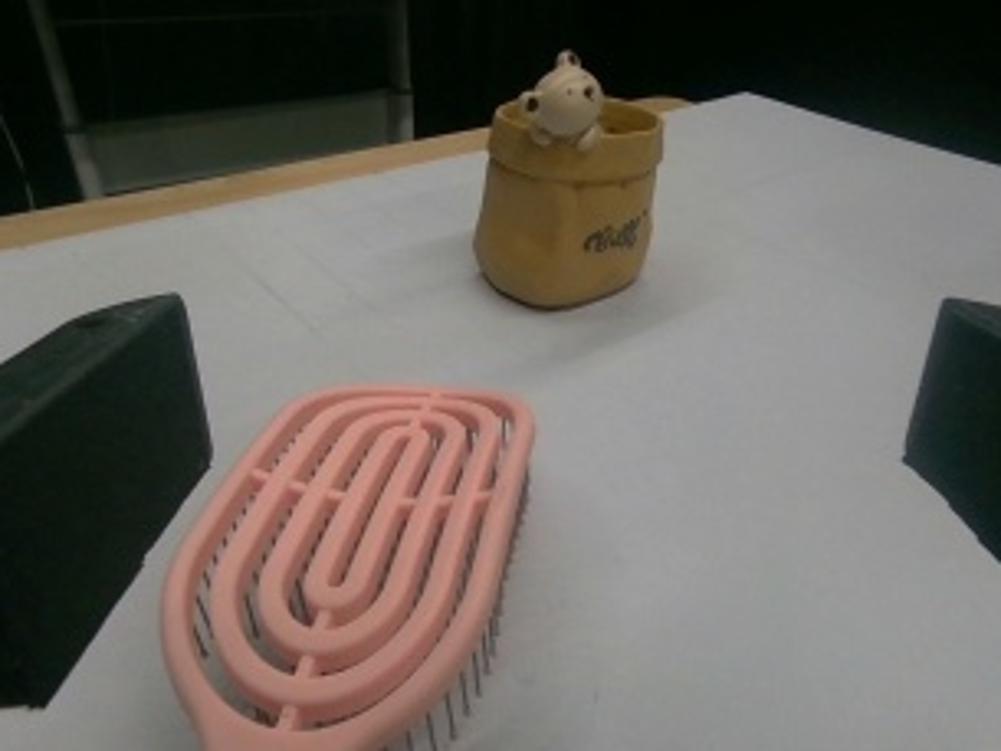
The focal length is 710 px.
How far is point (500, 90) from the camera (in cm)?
207.1
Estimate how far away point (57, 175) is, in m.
1.463
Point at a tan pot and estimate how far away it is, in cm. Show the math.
Location: (562, 237)
Edge pixels: (483, 191), (653, 212)
Apparent size = √((653 - 483)² + (212 - 191)²) = 171 px
True size ≈ 7.6 cm
Depth = focal length × true size / apparent size = 710 × 7.6 / 171 = 31.6 cm
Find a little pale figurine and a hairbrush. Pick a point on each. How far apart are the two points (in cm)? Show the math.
Little pale figurine: at (562, 106), depth ≈ 26.8 cm
Hairbrush: at (346, 552), depth ≈ 16.4 cm
Offset in the image plane ≈ 15.2 cm
Depth offset = 26.8 - 16.4 = 10.4 cm
Total distance = √(offset in the image plane² + depth offset²) = √(15.2² + 10.4²) = 18.4 cm
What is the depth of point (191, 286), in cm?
32.2
